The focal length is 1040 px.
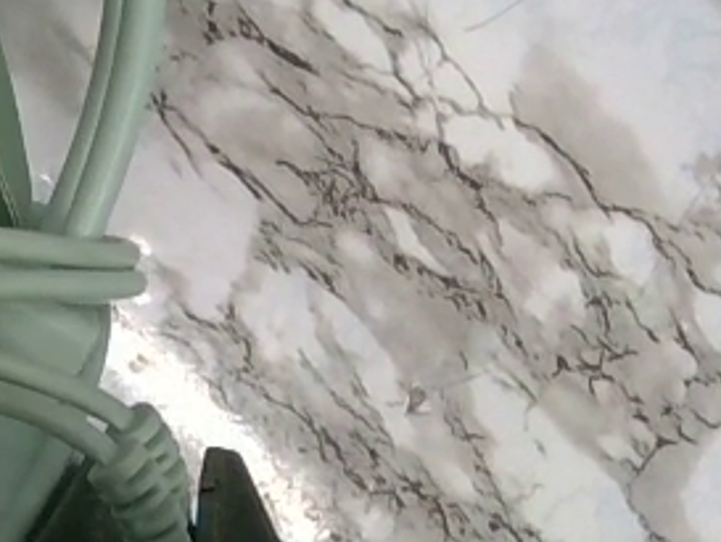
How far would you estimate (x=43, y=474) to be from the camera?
4.51 inches

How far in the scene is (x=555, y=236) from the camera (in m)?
0.270

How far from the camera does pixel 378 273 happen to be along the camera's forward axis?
0.810ft

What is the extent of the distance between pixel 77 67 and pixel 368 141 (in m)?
0.069

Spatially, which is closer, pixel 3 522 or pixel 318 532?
pixel 3 522

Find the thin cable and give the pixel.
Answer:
[151, 501]

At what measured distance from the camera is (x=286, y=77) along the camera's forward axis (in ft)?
0.762

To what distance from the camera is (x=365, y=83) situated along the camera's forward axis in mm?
242

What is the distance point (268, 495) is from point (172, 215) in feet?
0.224

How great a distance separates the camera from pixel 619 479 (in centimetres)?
28.6

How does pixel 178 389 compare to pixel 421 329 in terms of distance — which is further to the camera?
pixel 421 329

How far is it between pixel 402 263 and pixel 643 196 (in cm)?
7.3

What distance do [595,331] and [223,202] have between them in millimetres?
108

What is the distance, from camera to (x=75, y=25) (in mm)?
209

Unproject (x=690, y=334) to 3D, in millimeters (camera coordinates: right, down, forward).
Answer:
(88, 18, 294)

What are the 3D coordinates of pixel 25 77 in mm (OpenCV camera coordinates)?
(-68, -39, 205)

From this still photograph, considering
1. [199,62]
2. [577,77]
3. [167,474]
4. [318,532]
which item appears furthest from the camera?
[577,77]

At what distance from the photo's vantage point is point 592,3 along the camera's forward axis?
270 mm
